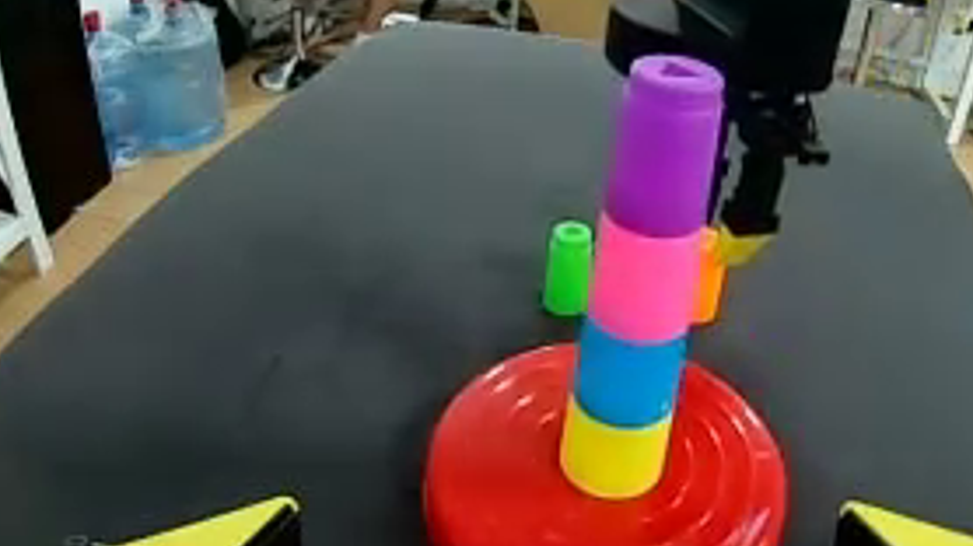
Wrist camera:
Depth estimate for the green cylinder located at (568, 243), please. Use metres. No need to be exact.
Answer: 0.43 metres
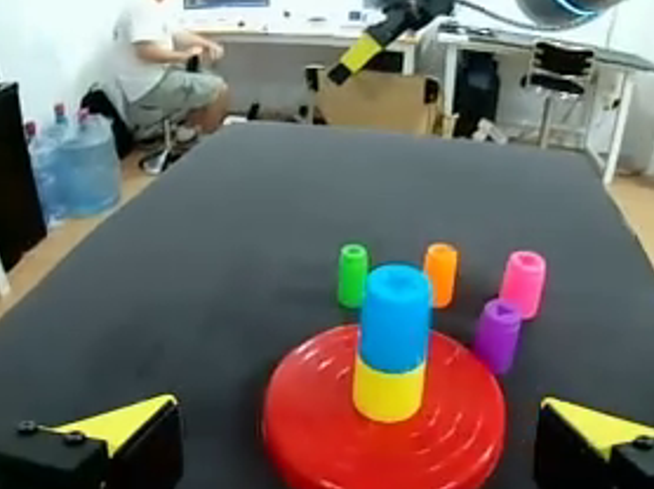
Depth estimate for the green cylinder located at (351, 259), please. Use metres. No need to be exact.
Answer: 0.44 metres
